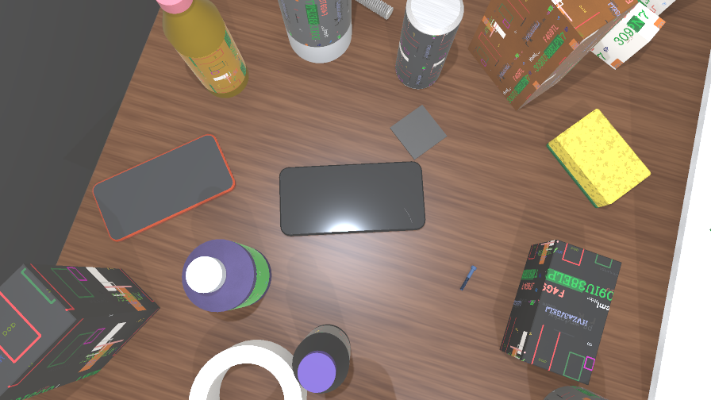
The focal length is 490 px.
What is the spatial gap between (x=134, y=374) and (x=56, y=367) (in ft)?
0.39

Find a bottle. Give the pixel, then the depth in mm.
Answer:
[322, 359], 383 mm

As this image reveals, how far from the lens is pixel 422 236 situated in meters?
0.54

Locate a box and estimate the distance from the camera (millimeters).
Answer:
[64, 325], 368 millimeters

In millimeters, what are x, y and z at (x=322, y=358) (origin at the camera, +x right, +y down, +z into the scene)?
(-26, 125, 383)

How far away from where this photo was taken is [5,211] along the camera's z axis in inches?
28.54

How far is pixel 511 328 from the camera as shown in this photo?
0.51m

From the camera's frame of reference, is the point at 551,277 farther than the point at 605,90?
No

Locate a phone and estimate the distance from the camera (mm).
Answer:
(163,187), 543 mm

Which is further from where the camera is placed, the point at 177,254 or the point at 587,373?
the point at 177,254

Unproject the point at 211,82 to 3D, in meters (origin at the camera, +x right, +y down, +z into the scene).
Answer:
(-0.155, -0.126, 0.525)

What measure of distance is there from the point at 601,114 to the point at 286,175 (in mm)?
351

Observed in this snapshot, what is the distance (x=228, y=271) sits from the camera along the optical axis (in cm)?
42.0

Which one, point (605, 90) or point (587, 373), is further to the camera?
point (605, 90)

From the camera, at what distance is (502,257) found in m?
0.54

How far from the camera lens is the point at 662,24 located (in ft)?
1.66

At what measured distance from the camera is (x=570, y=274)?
46.2 centimetres

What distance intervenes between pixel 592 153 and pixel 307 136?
0.31 metres

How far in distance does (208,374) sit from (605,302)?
1.265 feet

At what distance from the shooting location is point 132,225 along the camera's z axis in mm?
536
